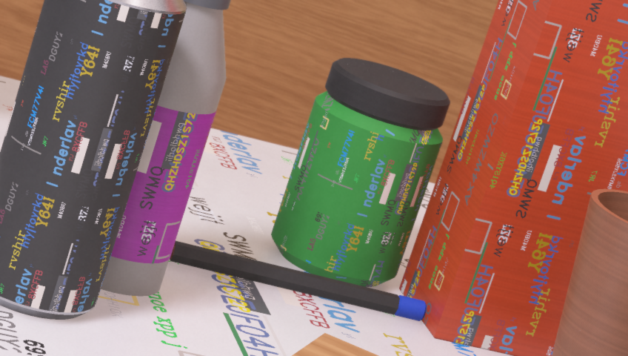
**Question:** depth from camera for pixel 144,236
**Answer:** From the look of it, pixel 144,236 is 89.2 cm from the camera.

**Question:** what is distance between pixel 142,269 and the jar at 361,173
**Answer:** Straight-line distance, pixel 142,269 to the jar at 361,173: 13.5 cm.

**Question:** I need the actual distance from pixel 172,146 to the pencil at 298,281, not the on-screen one.
**Answer:** A string stretched from pixel 172,146 to the pencil at 298,281 would measure 11.7 cm.

